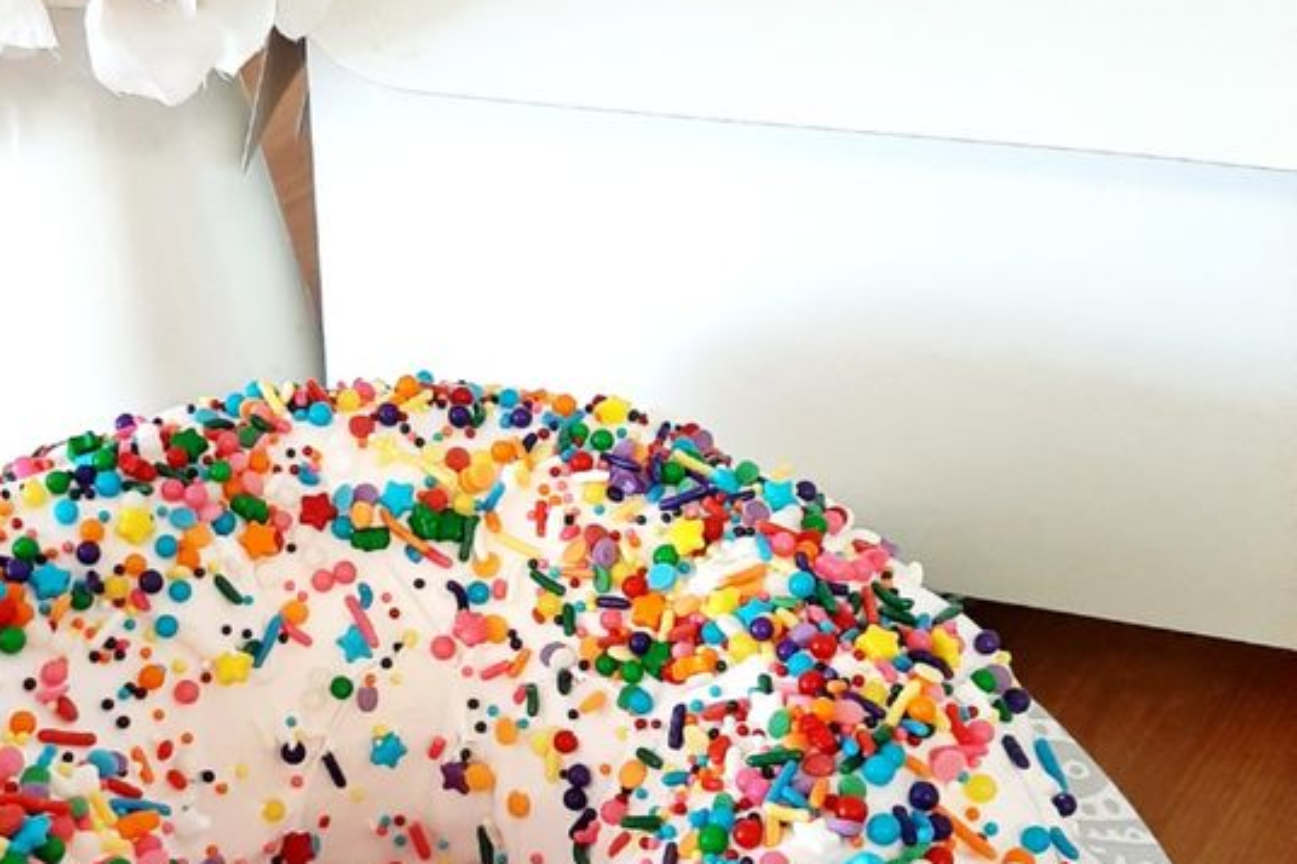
the white ceramic vase observed depth - 79.1 cm.
